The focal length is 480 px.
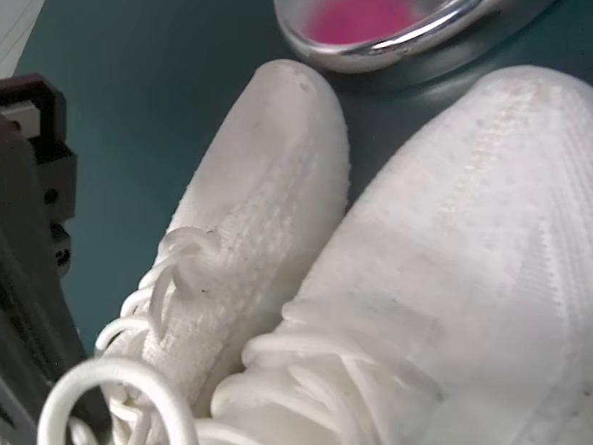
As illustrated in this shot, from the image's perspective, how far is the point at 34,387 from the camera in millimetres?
93

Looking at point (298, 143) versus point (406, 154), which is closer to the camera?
point (406, 154)

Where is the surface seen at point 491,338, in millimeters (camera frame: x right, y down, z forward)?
(47, 28, 140)

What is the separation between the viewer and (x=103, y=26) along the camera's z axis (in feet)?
1.464

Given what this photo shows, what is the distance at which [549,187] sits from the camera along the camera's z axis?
15.6 cm

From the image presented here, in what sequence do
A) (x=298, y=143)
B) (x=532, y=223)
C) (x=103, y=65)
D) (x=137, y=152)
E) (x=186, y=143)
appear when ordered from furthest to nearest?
(x=103, y=65)
(x=137, y=152)
(x=186, y=143)
(x=298, y=143)
(x=532, y=223)

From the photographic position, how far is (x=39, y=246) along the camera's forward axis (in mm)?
105

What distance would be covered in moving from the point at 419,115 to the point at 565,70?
4.7 cm

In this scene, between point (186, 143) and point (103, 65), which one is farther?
point (103, 65)

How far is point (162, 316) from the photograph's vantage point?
17.8cm

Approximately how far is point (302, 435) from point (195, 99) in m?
0.239

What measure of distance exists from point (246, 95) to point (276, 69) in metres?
0.017

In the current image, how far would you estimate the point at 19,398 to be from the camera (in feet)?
0.298

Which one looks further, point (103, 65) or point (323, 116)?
point (103, 65)

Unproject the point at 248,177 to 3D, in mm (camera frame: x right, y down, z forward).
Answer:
(-22, -18, 216)

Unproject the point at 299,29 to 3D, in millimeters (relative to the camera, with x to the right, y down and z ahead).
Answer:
(-2, -86, 256)

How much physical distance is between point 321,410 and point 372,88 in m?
0.153

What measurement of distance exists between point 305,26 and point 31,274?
0.192m

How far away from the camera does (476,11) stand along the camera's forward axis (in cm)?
21.4

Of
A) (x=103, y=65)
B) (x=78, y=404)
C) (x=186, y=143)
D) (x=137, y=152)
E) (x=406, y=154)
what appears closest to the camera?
(x=78, y=404)

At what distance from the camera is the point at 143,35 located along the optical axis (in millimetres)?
391

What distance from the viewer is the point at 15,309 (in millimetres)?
101

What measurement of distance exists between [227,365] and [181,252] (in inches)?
1.85
